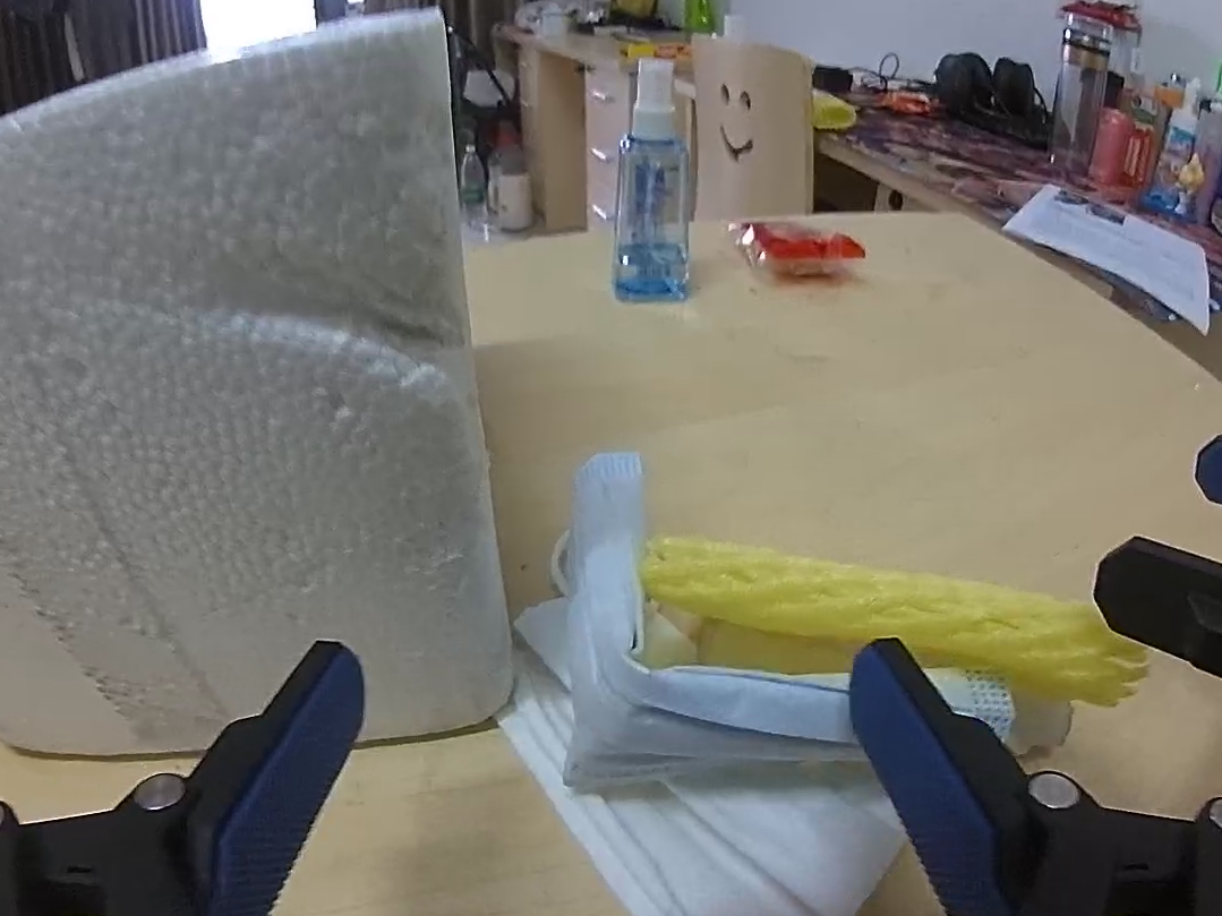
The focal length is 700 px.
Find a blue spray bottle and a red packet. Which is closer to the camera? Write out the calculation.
Blue spray bottle: pixel (655, 199), depth: about 33.8 cm
Red packet: pixel (802, 247), depth: about 38.4 cm
Depths: 33.8 < 38.4
Closer to the camera: blue spray bottle
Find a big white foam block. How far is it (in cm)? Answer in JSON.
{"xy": [124, 403], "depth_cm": 9.3}
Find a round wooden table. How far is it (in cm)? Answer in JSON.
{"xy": [882, 392], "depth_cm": 30.1}
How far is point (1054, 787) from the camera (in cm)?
6.5
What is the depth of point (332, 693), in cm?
9.6
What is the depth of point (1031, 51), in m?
0.935
